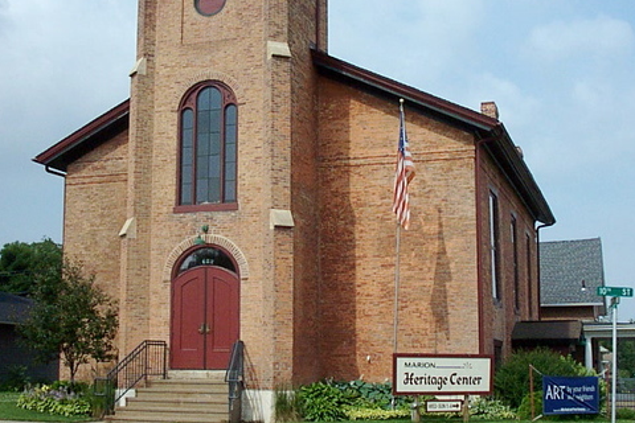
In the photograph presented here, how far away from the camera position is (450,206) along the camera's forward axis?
2344cm

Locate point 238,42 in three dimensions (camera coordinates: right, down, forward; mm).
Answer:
(-1914, -4106, 23182)

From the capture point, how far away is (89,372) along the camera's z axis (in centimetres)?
2579

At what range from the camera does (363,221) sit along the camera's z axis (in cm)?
2403

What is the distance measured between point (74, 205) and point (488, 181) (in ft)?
37.8

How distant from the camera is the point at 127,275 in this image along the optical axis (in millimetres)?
22722

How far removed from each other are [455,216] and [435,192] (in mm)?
782

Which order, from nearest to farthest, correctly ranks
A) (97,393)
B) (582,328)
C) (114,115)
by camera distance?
(97,393) → (114,115) → (582,328)

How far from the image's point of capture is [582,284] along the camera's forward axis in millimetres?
43201

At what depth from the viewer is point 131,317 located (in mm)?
22707

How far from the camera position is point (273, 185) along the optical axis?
22.0 metres

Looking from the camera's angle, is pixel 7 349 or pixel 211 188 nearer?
pixel 211 188

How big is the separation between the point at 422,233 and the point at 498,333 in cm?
440

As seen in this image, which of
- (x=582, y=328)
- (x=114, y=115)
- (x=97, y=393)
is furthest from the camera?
(x=582, y=328)

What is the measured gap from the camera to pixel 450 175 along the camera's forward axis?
23.6 m

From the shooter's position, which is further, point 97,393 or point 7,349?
point 7,349

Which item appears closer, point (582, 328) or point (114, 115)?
point (114, 115)

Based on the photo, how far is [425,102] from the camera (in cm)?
2353

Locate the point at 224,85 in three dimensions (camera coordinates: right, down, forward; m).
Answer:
(-2.27, -3.08, 23.20)

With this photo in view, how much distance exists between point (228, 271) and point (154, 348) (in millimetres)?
2569

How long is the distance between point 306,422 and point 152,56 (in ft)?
32.2

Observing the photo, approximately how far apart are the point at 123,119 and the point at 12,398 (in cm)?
855

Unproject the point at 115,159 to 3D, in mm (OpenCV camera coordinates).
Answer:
(-5695, -1476, 26755)
